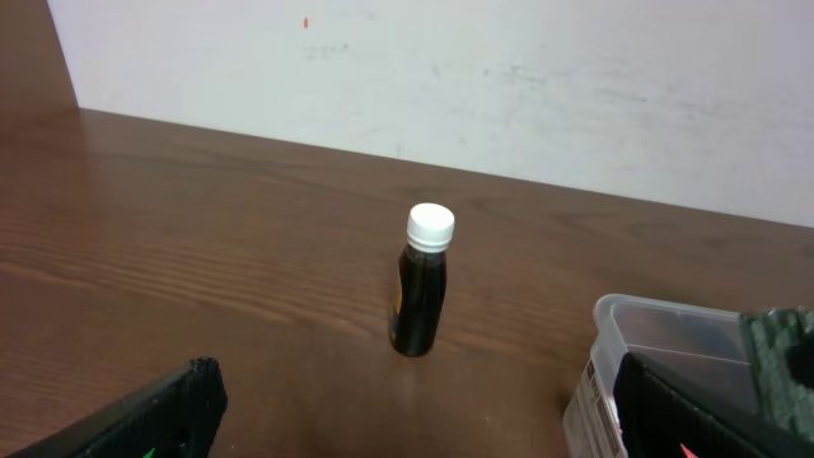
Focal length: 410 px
**I need the width of the dark bottle. Report lengths in centimetres. Just the number.**
3.3

**Where along the depth axis is the dark bottle, counting from the camera? Report lengths in centimetres. Just the number.**
26.0

